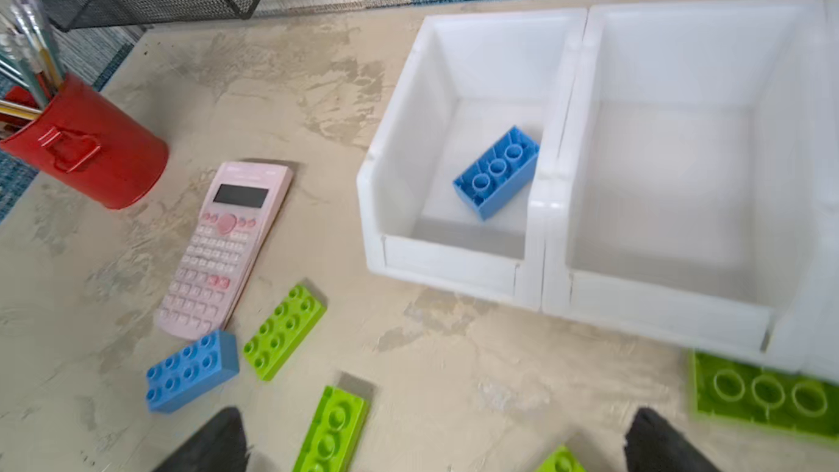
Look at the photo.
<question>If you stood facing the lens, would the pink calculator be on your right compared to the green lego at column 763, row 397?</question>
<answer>yes</answer>
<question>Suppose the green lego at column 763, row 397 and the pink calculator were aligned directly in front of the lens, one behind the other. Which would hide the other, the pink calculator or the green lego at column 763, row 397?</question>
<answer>the green lego</answer>
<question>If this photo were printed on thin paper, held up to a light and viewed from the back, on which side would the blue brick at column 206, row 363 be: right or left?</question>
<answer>right</answer>
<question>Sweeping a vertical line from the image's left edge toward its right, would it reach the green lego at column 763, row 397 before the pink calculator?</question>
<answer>no</answer>
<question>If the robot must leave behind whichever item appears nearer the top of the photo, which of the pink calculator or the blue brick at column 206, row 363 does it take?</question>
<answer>the blue brick</answer>
